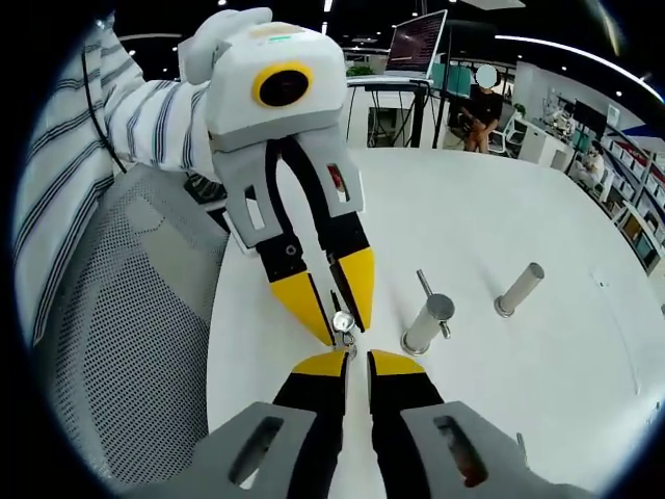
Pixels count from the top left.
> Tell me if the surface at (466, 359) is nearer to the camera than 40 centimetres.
Yes
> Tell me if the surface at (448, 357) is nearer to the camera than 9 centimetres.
No
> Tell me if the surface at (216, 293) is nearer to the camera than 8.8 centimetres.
No
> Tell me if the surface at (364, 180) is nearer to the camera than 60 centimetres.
Yes
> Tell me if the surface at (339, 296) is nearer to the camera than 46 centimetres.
Yes
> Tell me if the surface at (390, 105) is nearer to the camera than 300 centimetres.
Yes
